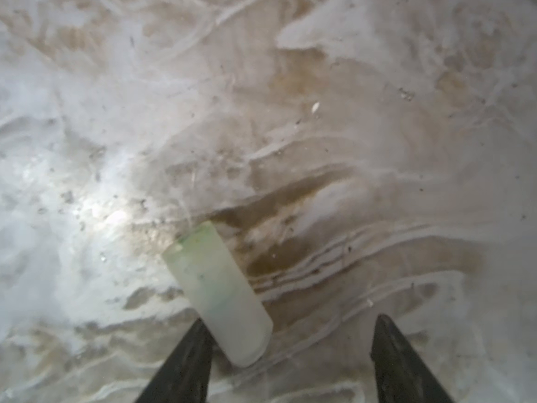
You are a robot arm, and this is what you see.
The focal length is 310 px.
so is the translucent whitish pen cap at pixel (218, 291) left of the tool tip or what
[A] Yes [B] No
A
